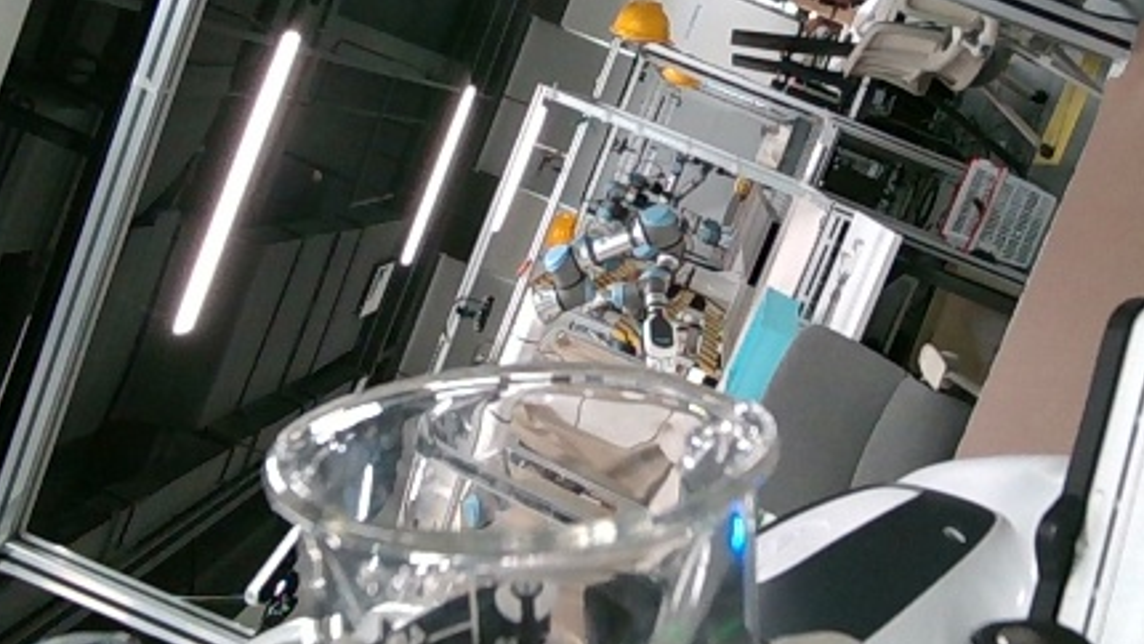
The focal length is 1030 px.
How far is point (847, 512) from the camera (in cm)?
29.2
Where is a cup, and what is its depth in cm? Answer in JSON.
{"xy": [528, 584], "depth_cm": 9.6}
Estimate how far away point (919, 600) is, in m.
0.250
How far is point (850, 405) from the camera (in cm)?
218.8
